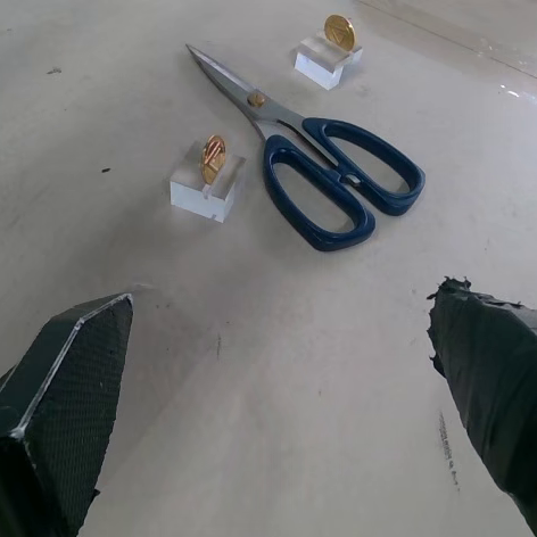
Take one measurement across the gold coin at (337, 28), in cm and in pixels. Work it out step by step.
Actual size ≈ 2.3 cm
Edges: (325, 21), (354, 40)
Size in the image = √((354 - 325)² + (40 - 21)²) = 35 px
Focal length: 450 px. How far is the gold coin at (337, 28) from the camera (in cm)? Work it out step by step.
Distance = focal length × actual size / size in the image = 450 × 2.3 / 35 = 29.6 cm
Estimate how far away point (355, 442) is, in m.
0.167
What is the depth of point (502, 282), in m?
0.213
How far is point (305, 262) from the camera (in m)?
0.209
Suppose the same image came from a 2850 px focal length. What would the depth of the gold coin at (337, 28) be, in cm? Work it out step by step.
Distance = focal length × actual size / size in the image = 2850 × 2.3 / 35 = 187.3 cm
